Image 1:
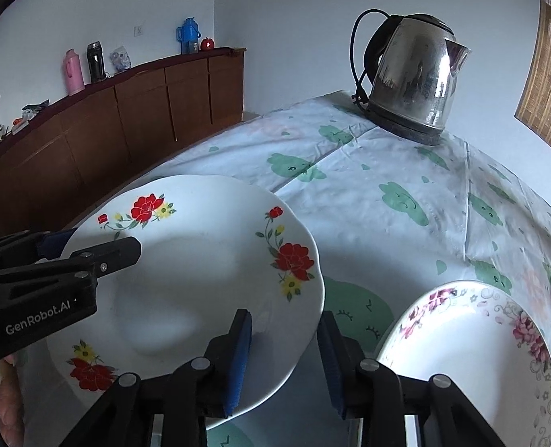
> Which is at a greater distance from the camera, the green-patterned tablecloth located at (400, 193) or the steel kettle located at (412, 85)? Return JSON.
{"estimate": "steel kettle"}
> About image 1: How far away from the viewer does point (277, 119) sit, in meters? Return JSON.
{"estimate_m": 0.356}
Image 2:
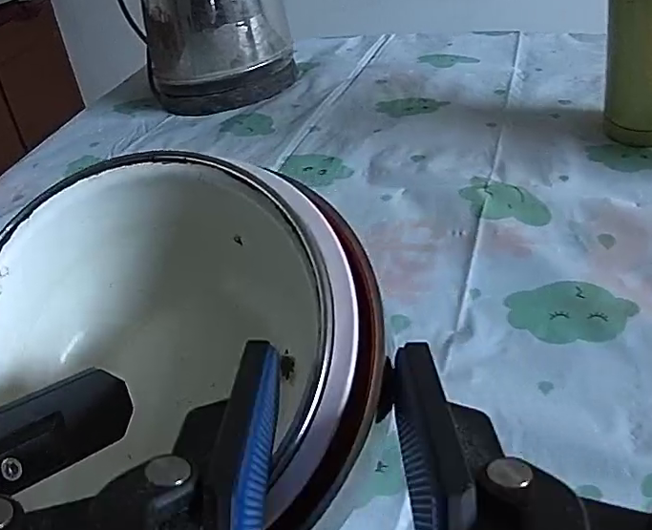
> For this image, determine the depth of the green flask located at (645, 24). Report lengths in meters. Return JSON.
{"estimate_m": 0.354}
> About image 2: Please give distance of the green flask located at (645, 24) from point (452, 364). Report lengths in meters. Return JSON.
{"estimate_m": 0.288}
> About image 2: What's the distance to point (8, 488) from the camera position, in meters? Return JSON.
{"estimate_m": 0.104}
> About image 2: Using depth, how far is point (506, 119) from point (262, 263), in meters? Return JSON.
{"estimate_m": 0.378}
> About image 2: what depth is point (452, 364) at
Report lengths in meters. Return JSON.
{"estimate_m": 0.282}
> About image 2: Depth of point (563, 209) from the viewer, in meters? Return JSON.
{"estimate_m": 0.362}
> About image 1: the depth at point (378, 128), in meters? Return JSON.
{"estimate_m": 0.379}
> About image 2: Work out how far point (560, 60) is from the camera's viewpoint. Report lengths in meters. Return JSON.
{"estimate_m": 0.559}
